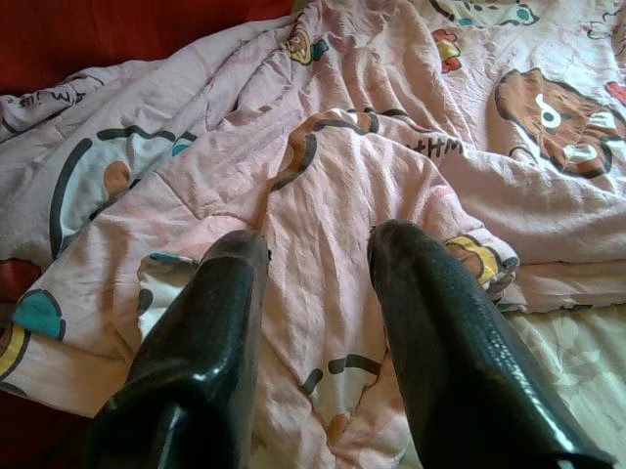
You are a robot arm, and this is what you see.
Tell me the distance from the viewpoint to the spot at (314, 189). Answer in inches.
13.1

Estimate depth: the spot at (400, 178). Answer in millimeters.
356

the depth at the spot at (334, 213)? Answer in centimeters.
32.9

